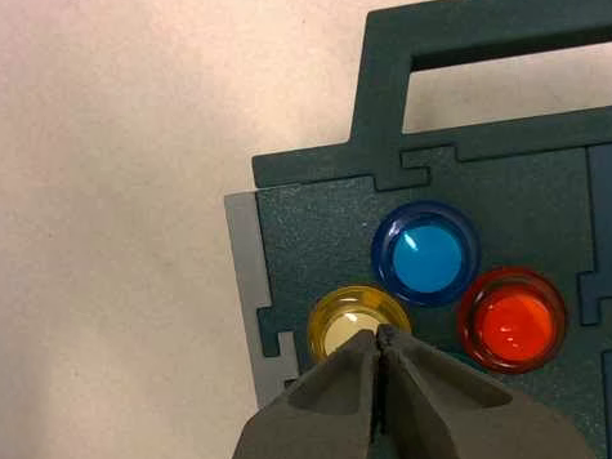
Are the camera and the yellow button near (x=348, y=315) separated by more than 9.1 centimeters? Answer: yes
What's the distance to the surface at (x=571, y=121) from the camera position? (Unit: cm) Just the number. Answer: 15.4
I want to know how far the surface at (x=411, y=204) is from the camera. (Unit: cm) Just the number. Answer: 16.2
Can you tell how far the surface at (x=294, y=181) is from the camera? (Unit: cm) Just the number. Answer: 17.1
Could you estimate how far the surface at (x=188, y=94) is from the camera? (Unit: cm) Just the number. Answer: 26.2
